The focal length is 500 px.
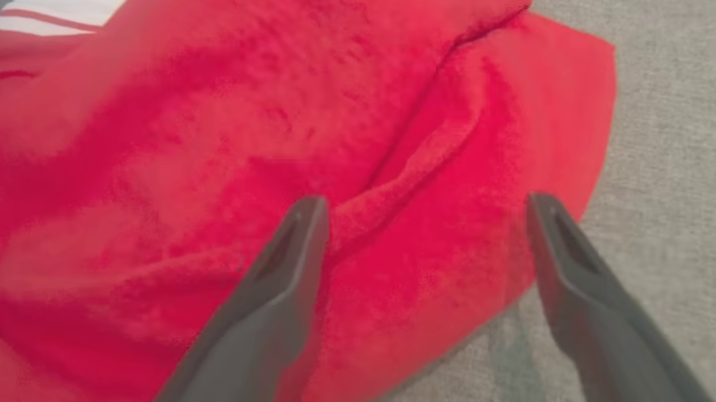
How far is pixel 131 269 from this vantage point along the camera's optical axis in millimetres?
130

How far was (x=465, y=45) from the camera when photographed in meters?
0.115

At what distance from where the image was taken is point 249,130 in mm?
130

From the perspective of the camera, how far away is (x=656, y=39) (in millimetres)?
162

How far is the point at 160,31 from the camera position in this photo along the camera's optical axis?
0.461ft

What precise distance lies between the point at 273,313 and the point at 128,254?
70 millimetres

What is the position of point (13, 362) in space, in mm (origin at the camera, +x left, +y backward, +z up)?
(79, -128, -38)

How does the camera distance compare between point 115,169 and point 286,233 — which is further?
point 115,169

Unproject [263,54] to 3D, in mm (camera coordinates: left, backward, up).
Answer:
(24, -131, 38)

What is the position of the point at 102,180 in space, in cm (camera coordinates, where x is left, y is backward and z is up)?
(6.7, -14.3, 0.6)

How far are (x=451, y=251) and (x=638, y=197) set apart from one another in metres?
0.069

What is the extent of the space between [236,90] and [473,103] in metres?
0.062

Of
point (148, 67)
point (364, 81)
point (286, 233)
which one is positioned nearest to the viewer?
point (286, 233)

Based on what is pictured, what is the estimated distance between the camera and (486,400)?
120 mm

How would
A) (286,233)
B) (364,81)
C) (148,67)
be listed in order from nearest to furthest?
1. (286,233)
2. (364,81)
3. (148,67)

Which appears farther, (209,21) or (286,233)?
(209,21)

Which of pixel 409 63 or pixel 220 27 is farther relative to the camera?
pixel 220 27

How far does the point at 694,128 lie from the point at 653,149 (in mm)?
17

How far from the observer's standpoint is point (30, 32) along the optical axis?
186 millimetres

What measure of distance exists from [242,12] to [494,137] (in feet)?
0.243

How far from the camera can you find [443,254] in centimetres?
10.6

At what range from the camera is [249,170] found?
129 mm
